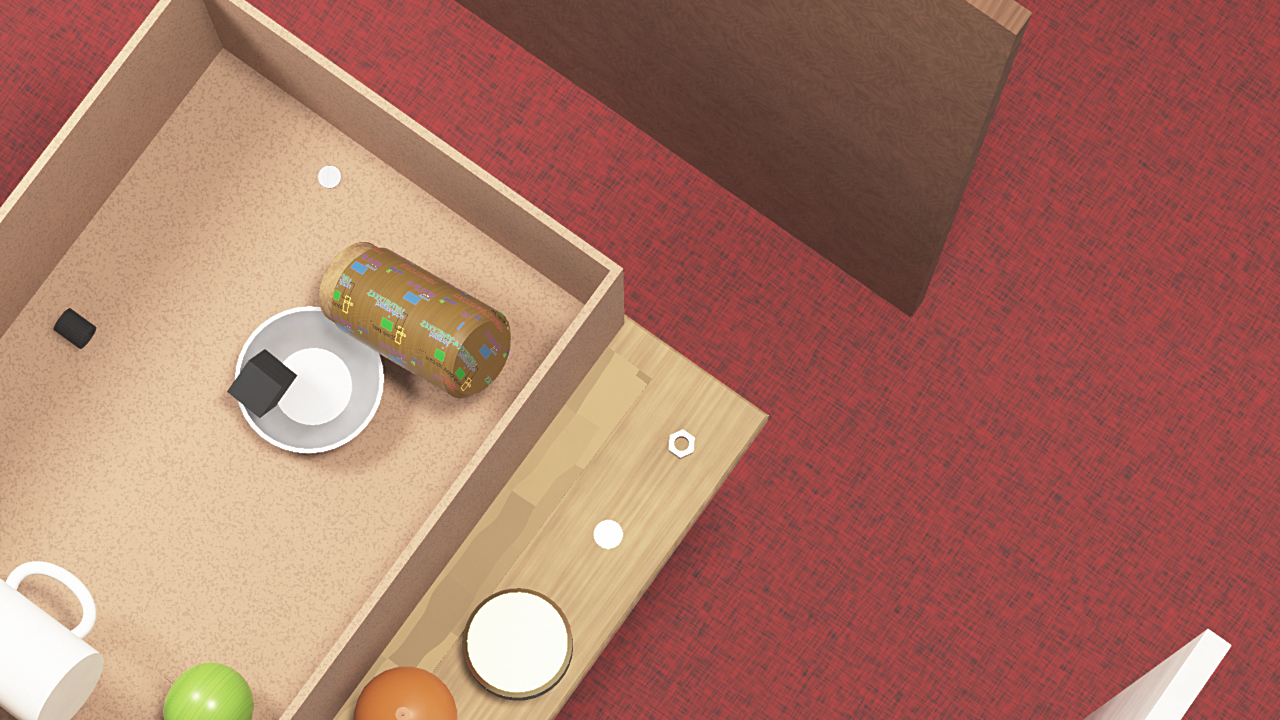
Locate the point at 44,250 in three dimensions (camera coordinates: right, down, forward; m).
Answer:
(-0.464, -0.085, 2.982)

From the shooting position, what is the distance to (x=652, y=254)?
377.2 centimetres

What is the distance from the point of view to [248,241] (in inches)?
119.89

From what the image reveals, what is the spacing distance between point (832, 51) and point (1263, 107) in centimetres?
87.2

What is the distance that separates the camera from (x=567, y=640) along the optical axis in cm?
295.6

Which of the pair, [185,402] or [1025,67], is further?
[1025,67]

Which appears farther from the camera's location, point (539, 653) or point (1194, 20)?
point (1194, 20)

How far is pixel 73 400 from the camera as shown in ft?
9.918

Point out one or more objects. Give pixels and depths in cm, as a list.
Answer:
- coin (329, 176): 305.2 cm
- cap (75, 328): 301.1 cm

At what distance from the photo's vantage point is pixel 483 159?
3.789 m

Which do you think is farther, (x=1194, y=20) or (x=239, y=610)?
(x=1194, y=20)

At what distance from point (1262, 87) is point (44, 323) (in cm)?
135.5

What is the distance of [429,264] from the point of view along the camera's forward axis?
3.042 meters

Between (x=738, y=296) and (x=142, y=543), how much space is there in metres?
0.927

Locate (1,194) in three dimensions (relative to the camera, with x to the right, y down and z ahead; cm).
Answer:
(-63.1, -16.4, 378.3)

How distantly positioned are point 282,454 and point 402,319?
0.186 m

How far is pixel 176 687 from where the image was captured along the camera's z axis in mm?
2923

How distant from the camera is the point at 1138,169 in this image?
12.422ft
